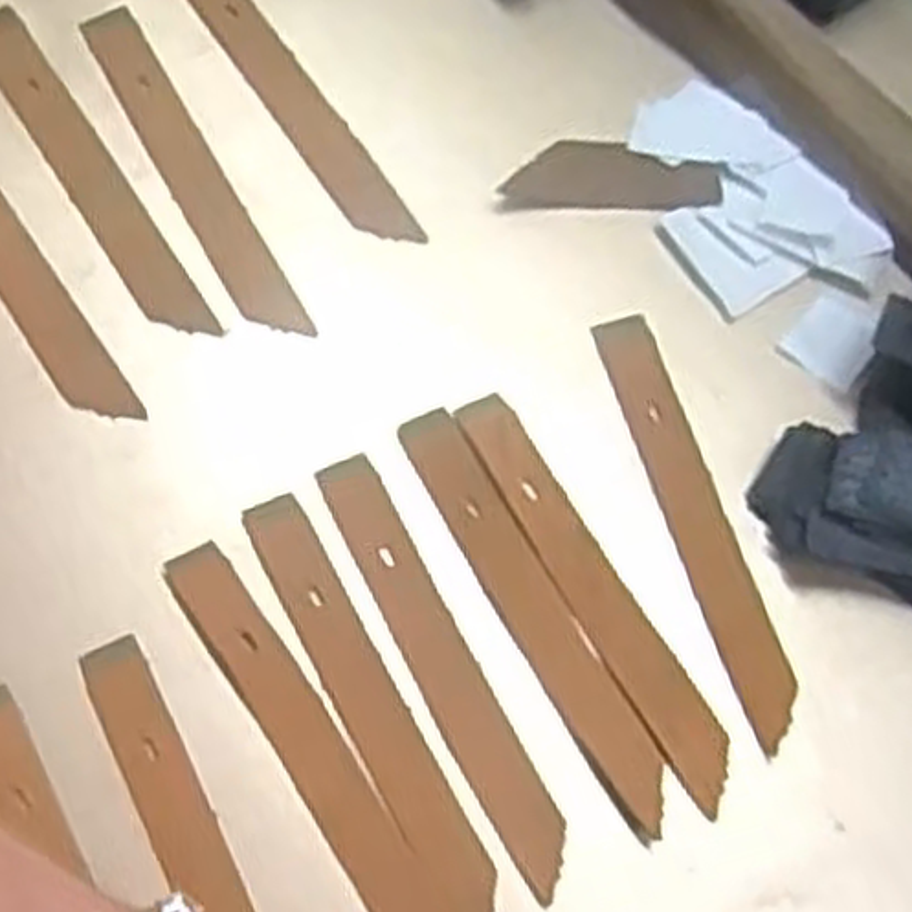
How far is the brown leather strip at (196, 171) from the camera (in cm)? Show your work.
Endpoints: (99, 16), (285, 331)
True size: about 10.9 cm
Size in the image = sqrt((285 - 99)^2 + (331 - 16)^2) = 366 px
Focal length: about 1270 px
Depth = focal length * true size / size in the image = 1270 * 10.9 / 366 = 37.8 cm
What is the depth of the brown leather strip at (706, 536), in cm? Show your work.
Endpoints: (613, 319), (784, 733)
True size: about 12.3 cm
Size in the image = sqrt((784 - 613)^2 + (733 - 319)^2) = 448 px
Depth = focal length * true size / size in the image = 1270 * 12.3 / 448 = 34.9 cm
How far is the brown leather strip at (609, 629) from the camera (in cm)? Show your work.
Endpoints: (472, 403), (723, 789)
True size: about 12.3 cm
Size in the image = sqrt((723 - 472)^2 + (789 - 403)^2) = 460 px
Depth = focal length * true size / size in the image = 1270 * 12.3 / 460 = 34.0 cm
